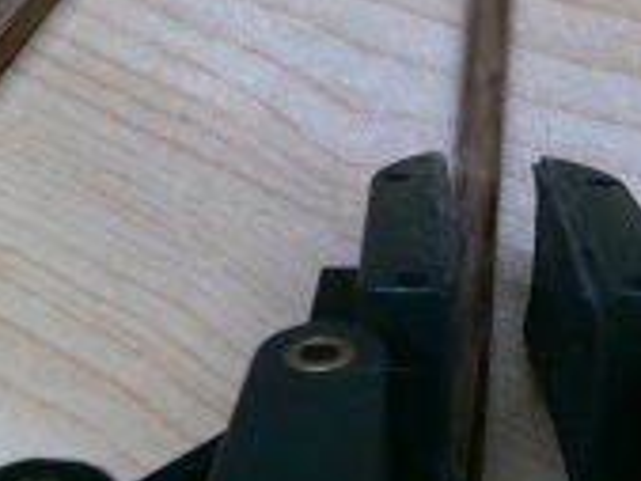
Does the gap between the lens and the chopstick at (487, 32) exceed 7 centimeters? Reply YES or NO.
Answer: YES.
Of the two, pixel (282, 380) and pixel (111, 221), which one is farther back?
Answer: Pixel (111, 221).
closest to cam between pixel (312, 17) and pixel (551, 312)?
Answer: Pixel (551, 312).
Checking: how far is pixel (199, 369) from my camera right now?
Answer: 11.4 centimeters.
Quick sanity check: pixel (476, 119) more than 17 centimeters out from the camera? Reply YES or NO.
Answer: NO.
